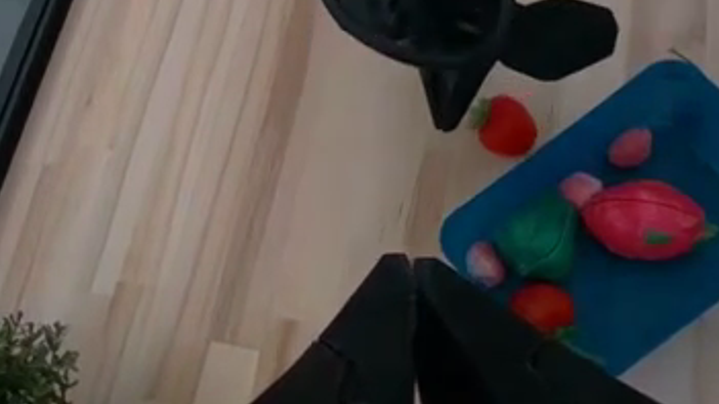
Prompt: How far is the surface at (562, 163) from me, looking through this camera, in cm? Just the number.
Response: 43.2

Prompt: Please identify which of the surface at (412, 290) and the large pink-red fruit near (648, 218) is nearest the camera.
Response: surface at (412, 290)

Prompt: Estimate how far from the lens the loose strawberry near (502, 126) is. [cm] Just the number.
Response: 46.2

